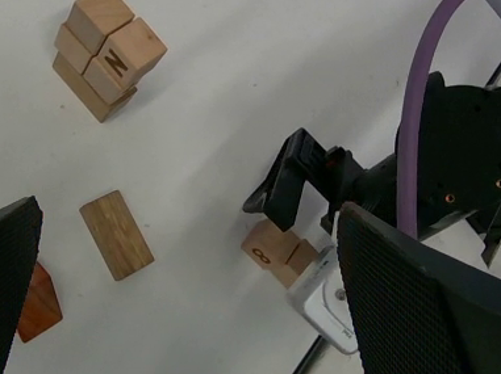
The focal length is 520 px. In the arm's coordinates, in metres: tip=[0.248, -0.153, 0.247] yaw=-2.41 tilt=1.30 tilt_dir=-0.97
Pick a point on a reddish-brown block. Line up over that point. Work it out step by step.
Reddish-brown block: at (37, 302)
Going straight down, the gripper lands at: (56, 290)
Error right in the picture ≈ -0.010 m
Error up in the picture ≈ -0.008 m
Picture right, in the arm's axes = (cos(yaw), sin(yaw)) = (cos(-2.41), sin(-2.41)) = (-0.744, -0.668)
Picture up, in the arm's axes = (-sin(yaw), cos(yaw)) = (0.668, -0.744)
Move = error right · picture right + error up · picture up = -0.010 · (-0.744, -0.668) + (-0.008) · (0.668, -0.744) = (0.002, 0.013) m
Goal = tip + move = (0.248, -0.153) + (0.002, 0.013) = (0.250, -0.140) m
Length of the move = √(0.002² + 0.013²) = 0.013 m
Already lined up (within 0.02 m)? 0.013 < 0.02, so yes
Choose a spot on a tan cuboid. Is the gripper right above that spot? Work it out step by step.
Tan cuboid: at (117, 232)
Going straight down, the gripper lands at: (56, 290)
Error right in the picture ≈ 0.040 m
Error up in the picture ≈ 0.043 m
Picture right, in the arm's axes = (cos(yaw), sin(yaw)) = (cos(-2.41), sin(-2.41)) = (-0.744, -0.668)
Picture up, in the arm's axes = (-sin(yaw), cos(yaw)) = (0.668, -0.744)
Move = error right · picture right + error up · picture up = 0.040 · (-0.744, -0.668) + 0.043 · (0.668, -0.744) = (-0.001, -0.059) m
Goal = tip + move = (0.248, -0.153) + (-0.001, -0.059) = (0.247, -0.212) m
Length of the move = √((-0.001)² + (-0.059)²) = 0.059 m
Lined up (within 0.02 m)? 0.059 ≥ 0.02, so no
